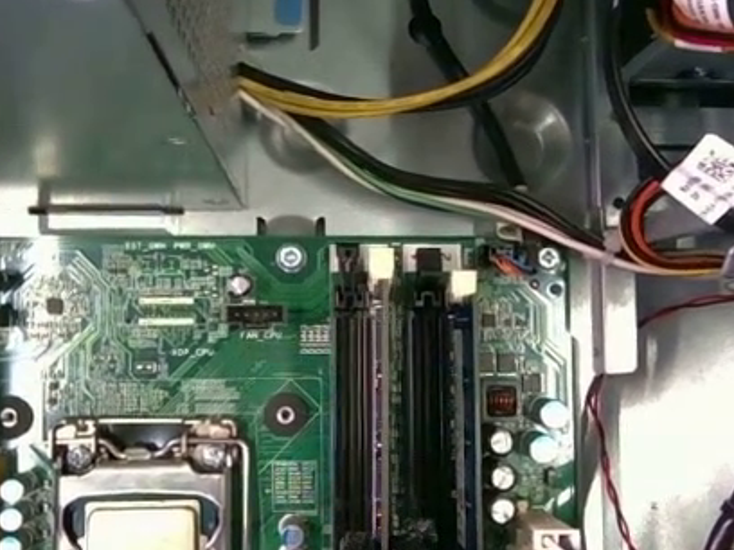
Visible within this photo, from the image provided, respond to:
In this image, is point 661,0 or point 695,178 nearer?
point 695,178

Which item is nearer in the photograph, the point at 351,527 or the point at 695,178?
the point at 695,178

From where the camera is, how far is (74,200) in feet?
0.625

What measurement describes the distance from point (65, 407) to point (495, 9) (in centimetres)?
17.1

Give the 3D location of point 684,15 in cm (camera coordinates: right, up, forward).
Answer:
(7.0, 5.7, 15.9)

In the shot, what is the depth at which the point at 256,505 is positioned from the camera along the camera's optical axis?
192mm

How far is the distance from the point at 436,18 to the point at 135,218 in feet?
0.352

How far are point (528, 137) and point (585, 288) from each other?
0.048m

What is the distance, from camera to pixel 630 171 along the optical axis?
8.44 inches

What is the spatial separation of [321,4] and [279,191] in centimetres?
5.9

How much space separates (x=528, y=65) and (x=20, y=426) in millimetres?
159

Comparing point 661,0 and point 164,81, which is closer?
point 164,81

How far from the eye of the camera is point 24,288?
0.192 meters

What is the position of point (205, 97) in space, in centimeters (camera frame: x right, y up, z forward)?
(-3.0, 3.3, 13.1)

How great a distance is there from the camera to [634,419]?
21.6cm

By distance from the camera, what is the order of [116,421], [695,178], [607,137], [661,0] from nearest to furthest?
[695,178] < [661,0] < [116,421] < [607,137]

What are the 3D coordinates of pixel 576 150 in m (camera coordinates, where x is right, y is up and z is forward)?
(0.063, 0.038, 0.217)

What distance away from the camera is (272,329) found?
0.197 metres

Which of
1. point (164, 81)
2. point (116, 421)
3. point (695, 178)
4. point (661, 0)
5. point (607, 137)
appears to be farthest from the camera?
point (607, 137)

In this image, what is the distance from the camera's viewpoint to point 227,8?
0.166 m

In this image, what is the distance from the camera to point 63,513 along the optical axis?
7.17 inches

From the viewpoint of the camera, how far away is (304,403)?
0.195 metres

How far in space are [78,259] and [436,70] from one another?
0.387 feet
